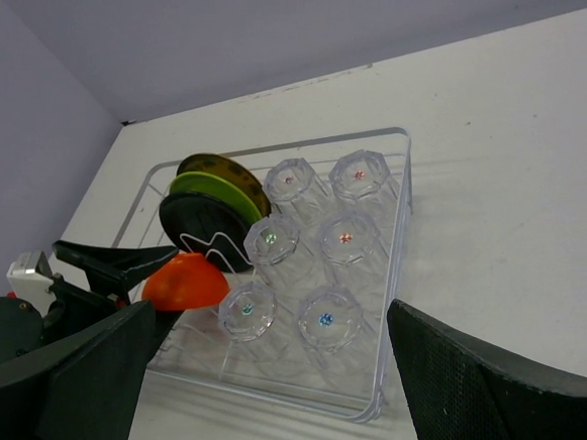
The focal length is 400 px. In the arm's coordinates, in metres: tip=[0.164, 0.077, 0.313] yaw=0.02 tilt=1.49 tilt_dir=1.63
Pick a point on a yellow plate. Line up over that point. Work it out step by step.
Yellow plate: at (224, 173)
Where the gripper would land: (420, 428)
Error right in the picture ≈ -0.156 m
Error up in the picture ≈ 0.289 m
Picture right, in the arm's axes = (cos(yaw), sin(yaw)) = (cos(0.02), sin(0.02)) = (1.000, 0.020)
Picture up, in the arm's axes = (-sin(yaw), cos(yaw)) = (-0.020, 1.000)
Move = error right × picture right + error up × picture up = -0.156 × (1.000, 0.020) + 0.289 × (-0.020, 1.000) = (-0.162, 0.286) m
New position = tip + move = (0.164, 0.077) + (-0.162, 0.286) = (0.002, 0.363) m
Length of the move = √((-0.162)² + 0.286²) = 0.329 m
Lined up already (within 0.02 m)? 0.329 ≥ 0.02, so no
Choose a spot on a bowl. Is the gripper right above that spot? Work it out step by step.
Bowl: at (184, 284)
Where the gripper would land: (420, 428)
Error right in the picture ≈ -0.213 m
Error up in the picture ≈ 0.154 m
Picture right, in the arm's axes = (cos(yaw), sin(yaw)) = (cos(0.02), sin(0.02)) = (1.000, 0.020)
Picture up, in the arm's axes = (-sin(yaw), cos(yaw)) = (-0.020, 1.000)
Move = error right × picture right + error up × picture up = -0.213 × (1.000, 0.020) + 0.154 × (-0.020, 1.000) = (-0.216, 0.150) m
New position = tip + move = (0.164, 0.077) + (-0.216, 0.150) = (-0.052, 0.227) m
Length of the move = √((-0.216)² + 0.150²) = 0.263 m
Lined up (within 0.02 m)? 0.263 ≥ 0.02, so no
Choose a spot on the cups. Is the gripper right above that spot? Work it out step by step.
Cups: at (326, 319)
Where the gripper would land: (420, 428)
Error right in the picture ≈ -0.045 m
Error up in the picture ≈ 0.075 m
Picture right, in the arm's axes = (cos(yaw), sin(yaw)) = (cos(0.02), sin(0.02)) = (1.000, 0.020)
Picture up, in the arm's axes = (-sin(yaw), cos(yaw)) = (-0.020, 1.000)
Move = error right × picture right + error up × picture up = -0.045 × (1.000, 0.020) + 0.075 × (-0.020, 1.000) = (-0.046, 0.074) m
New position = tip + move = (0.164, 0.077) + (-0.046, 0.074) = (0.118, 0.151) m
Length of the move = √((-0.046)² + 0.074²) = 0.087 m
Lined up (within 0.02 m)? 0.087 ≥ 0.02, so no
